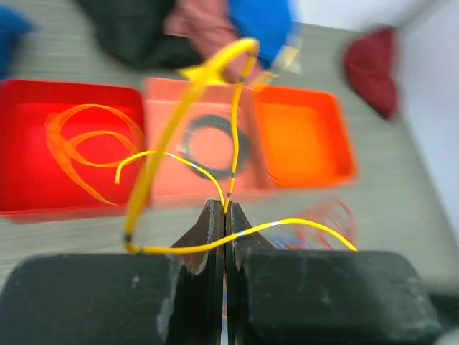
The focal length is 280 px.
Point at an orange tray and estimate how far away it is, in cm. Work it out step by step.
Pixel: (305, 139)
Edge pixels: (295, 88), (316, 187)
Span in pixels = sqrt((316 - 295)**2 + (187 - 88)**2) = 101 px
Actual span ~ 19.1 cm
Depth = focal length * actual span / span in pixels = 280 * 19.1 / 101 = 53.0 cm
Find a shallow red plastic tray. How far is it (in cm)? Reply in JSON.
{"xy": [37, 190], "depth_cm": 38.1}
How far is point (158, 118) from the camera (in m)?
0.475
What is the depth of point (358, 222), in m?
0.543
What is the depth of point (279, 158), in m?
0.530
